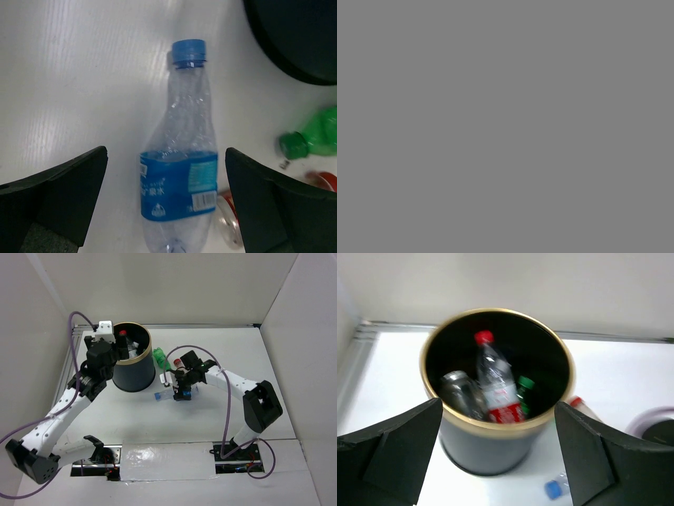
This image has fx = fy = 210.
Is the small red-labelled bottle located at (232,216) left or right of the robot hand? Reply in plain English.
Confirmed: right.
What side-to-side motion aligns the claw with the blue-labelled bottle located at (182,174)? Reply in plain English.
For the blue-labelled bottle located at (182,174): 1.4 cm to the right.
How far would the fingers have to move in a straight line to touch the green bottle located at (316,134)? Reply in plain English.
18.5 cm.
